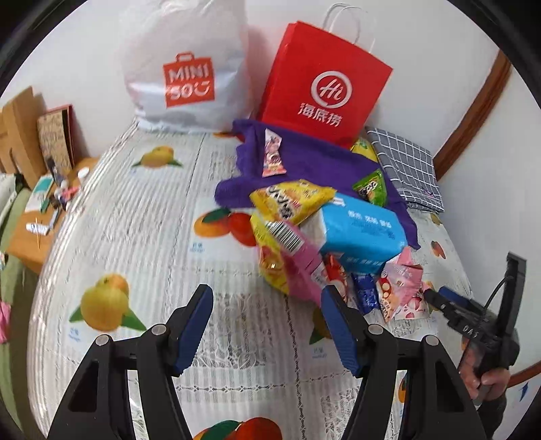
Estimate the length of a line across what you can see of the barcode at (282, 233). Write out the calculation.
Real size ≈ 3.2 cm
Edges: (271, 222), (299, 249)
Apparent size = √((299 - 271)² + (249 - 222)²) = 39 px
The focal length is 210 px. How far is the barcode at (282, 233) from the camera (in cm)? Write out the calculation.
Distance = focal length · real size / apparent size = 210 · 3.2 / 39 = 17.2 cm
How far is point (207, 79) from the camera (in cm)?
26.8
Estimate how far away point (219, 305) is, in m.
0.192
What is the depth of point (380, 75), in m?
0.284
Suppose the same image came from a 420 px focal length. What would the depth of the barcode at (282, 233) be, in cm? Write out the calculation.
Distance = focal length · real size / apparent size = 420 · 3.2 / 39 = 34.5 cm
